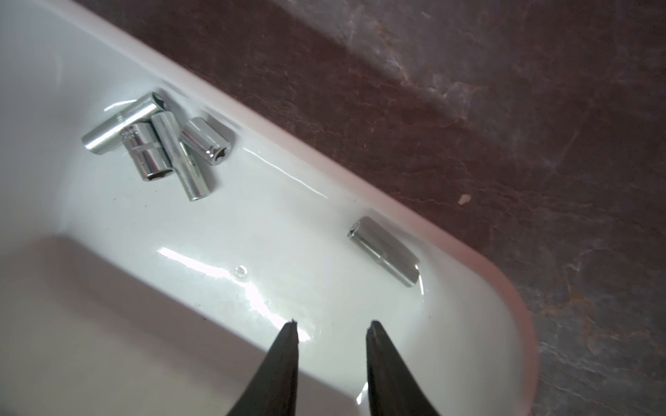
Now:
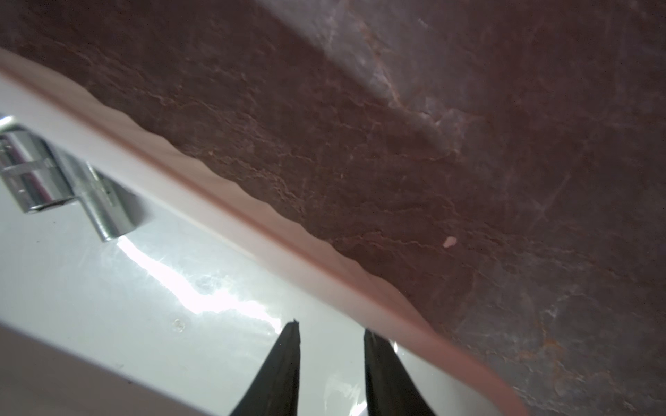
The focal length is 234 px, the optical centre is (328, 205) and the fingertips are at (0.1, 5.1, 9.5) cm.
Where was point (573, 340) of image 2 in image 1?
[602, 295]
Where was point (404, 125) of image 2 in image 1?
[415, 99]
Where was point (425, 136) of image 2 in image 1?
[435, 107]
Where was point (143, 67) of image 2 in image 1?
[216, 74]
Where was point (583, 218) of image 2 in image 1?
[598, 173]
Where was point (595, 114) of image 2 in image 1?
[598, 73]
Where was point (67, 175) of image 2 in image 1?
[168, 152]
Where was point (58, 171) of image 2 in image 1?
[163, 150]
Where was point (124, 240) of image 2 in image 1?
[203, 202]
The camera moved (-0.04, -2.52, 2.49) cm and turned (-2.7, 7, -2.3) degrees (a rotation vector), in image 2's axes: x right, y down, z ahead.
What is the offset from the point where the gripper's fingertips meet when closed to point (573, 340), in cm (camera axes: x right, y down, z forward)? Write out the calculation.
In image 1: (602, 295)
Lens distortion: small
With the camera's turn undone = (602, 295) rotated by (2.7, -7, 2.3) degrees = (536, 282)
Parallax in y = 282 − 340 = -58 px
Pixels from centre = 282 − 205 = 77 px
Depth = (focal length × move down − pixels from centre × move ahead) / parallax = (234 × (-2.52) − 77 × 2.49) / (-58) = (-589.68 − 191.73) / (-58) = -781.41 / (-58) = 13.5 cm
Right of the camera ≈ 14.2 cm
Down from the camera ≈ 7.3 cm
From the fingertips = (right, down, depth) − fingertips = (14.2, 7.3, 13.5) − (0.1, 5.1, 9.5) = (14.1, 2.2, 4.0) cm
Between the fingers? no
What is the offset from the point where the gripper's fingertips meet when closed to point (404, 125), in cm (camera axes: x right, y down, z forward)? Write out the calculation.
In image 1: (415, 99)
Lens distortion: small, but non-square pixels can throw off triangulation
Depth by eye ≈ 11.1 cm
Right of the camera ≈ 3.6 cm
Down from the camera ≈ -3.5 cm
From the fingertips = (right, down, depth) − fingertips = (3.6, -3.5, 11.1) − (0.1, 5.1, 9.5) = (3.5, -8.6, 1.6) cm
Between the fingers? no
